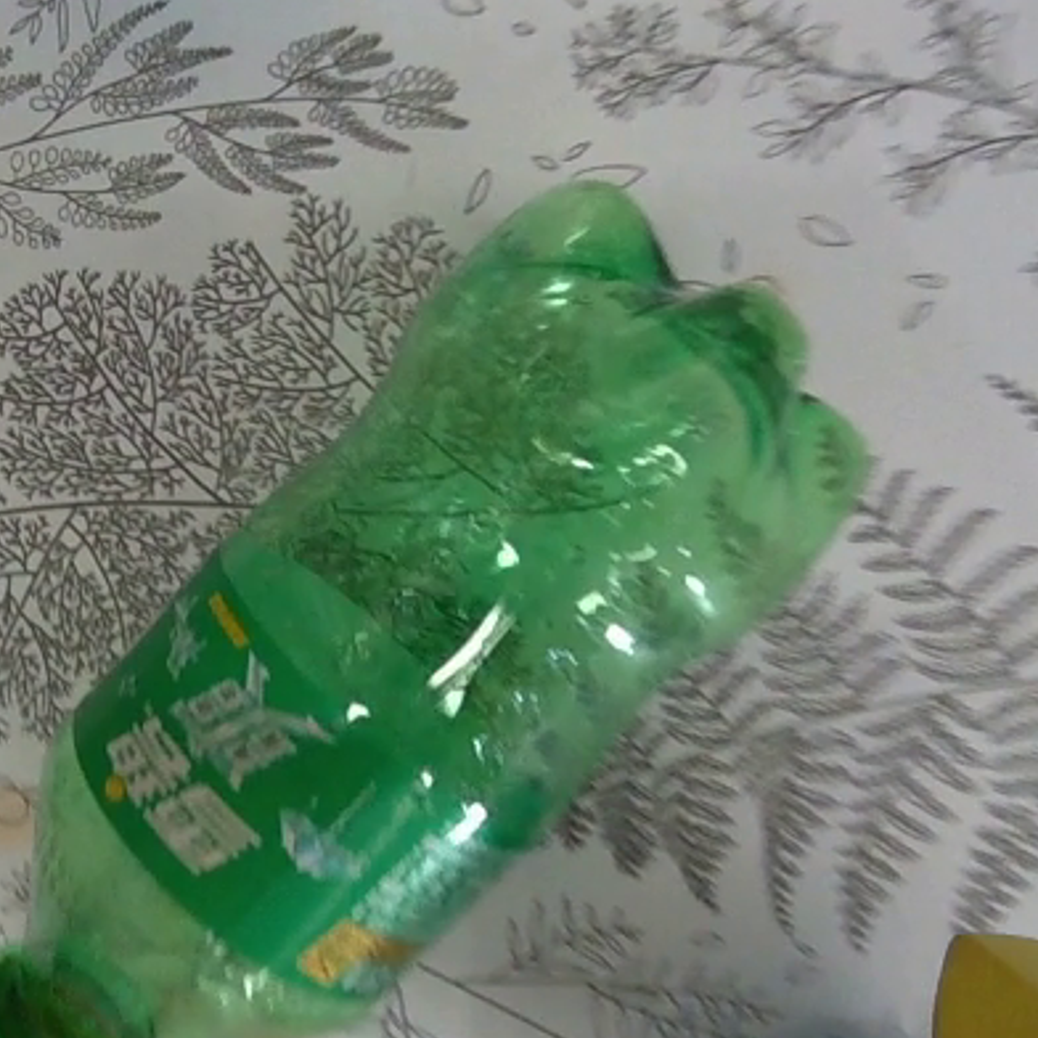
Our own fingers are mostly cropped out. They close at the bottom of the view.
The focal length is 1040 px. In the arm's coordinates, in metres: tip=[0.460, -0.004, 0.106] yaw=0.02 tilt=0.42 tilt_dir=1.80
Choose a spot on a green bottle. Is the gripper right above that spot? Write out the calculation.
Green bottle: at (414, 737)
Spot straight below the gripper: (465, 884)
Offset right in the image ≈ -0.006 m
Offset up in the image ≈ 0.019 m
Image right, in the arm's axes = (cos(yaw), sin(yaw)) = (cos(0.02), sin(0.02)) = (1.000, 0.020)
Image up, in the arm's axes = (-sin(yaw), cos(yaw)) = (-0.020, 1.000)
Move = offset right × image right + offset up × image up = -0.006 × (1.000, 0.020) + 0.019 × (-0.020, 1.000) = (-0.006, 0.019) m
Target = tip + move = (0.460, -0.004) + (-0.006, 0.019) = (0.454, 0.015) m
Distance to move = √((-0.006)² + 0.019²) = 0.01992 m
Lined up (within 0.02 m)? 0.01992 < 0.02, so yes
